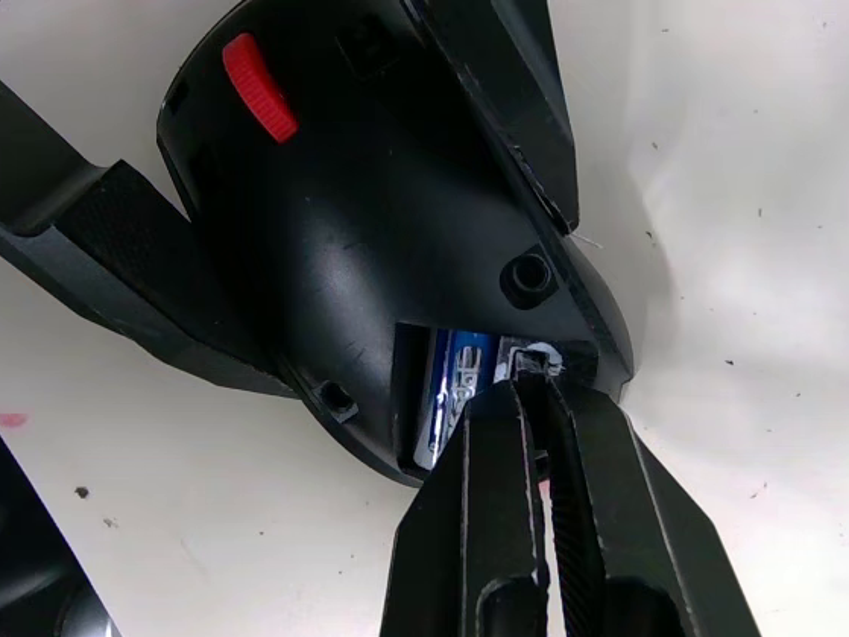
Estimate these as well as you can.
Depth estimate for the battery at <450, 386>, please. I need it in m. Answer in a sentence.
The camera is separated from the battery at <450, 386> by 0.112 meters.
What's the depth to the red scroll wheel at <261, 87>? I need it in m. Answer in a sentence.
The camera is separated from the red scroll wheel at <261, 87> by 0.099 meters.
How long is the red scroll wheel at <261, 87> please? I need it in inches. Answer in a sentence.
The actual length of the red scroll wheel at <261, 87> is close to 0.7 inches.
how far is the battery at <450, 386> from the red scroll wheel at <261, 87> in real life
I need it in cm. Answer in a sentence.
A straight line from the red scroll wheel at <261, 87> to the battery at <450, 386> would be 6.1 centimeters long.
